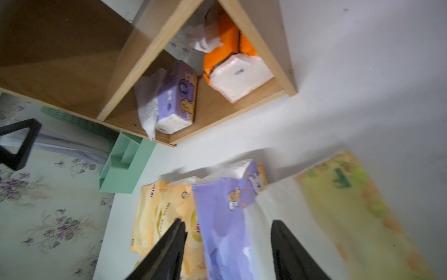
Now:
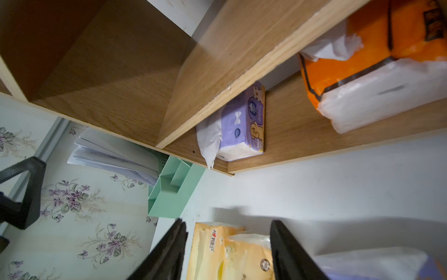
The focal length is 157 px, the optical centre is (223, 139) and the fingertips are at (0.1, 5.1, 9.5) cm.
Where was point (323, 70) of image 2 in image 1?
[207, 59]
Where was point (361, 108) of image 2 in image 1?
[233, 84]
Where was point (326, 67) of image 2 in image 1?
[209, 56]
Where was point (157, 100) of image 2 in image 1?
[96, 79]
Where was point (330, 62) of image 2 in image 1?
[208, 54]
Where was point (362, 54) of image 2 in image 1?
[222, 50]
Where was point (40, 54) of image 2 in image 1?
out of view
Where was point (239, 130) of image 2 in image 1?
[170, 104]
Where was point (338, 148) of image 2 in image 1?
[231, 113]
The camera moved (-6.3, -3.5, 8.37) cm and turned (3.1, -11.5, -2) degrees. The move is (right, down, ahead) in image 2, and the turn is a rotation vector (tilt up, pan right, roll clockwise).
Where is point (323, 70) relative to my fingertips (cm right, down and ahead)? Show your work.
Match in image 1: (207, 59)
Lens distortion: small
Without the rotation = (207, 59) rotated by (-3.1, 11.5, 2) degrees = (241, 69)
Disparity in x = 241 − 323 = -82 px
Pixels from centre = 241 − 223 = 18 px
Depth = (focal length × move right − pixels from centre × move ahead) ÷ disparity = (157 × (-6.3) − 18 × 8.37) ÷ (-82) = (-989.1 − 150.66) ÷ (-82) = -1139.76 ÷ (-82) = 13.9 cm
Right of the camera ≈ 8.8 cm
Down from the camera ≈ -5.7 cm
Offset = (right, down, depth) − fingertips = (8.8, -5.7, 13.9) − (0.1, 5.1, 9.5) = (8.7, -10.8, 4.4) cm
Between the fingers? no
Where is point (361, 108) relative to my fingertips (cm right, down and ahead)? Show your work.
Match in image 1: (233, 84)
Lens distortion: small
Without the rotation = (233, 84) rotated by (-3.1, 11.5, 2) degrees = (267, 93)
Disparity in x = 267 − 361 = -94 px
Pixels from centre = 267 − 223 = 44 px
Depth = (focal length × move right − pixels from centre × move ahead) ÷ disparity = (157 × (-6.3) − 44 × 8.37) ÷ (-94) = (-989.1 − 368.28) ÷ (-94) = -1357.38 ÷ (-94) = 14.4 cm
Right of the camera ≈ 12.6 cm
Down from the camera ≈ -2.7 cm
Offset = (right, down, depth) − fingertips = (12.6, -2.7, 14.4) − (0.1, 5.1, 9.5) = (12.5, -7.8, 4.9) cm
Between the fingers? no
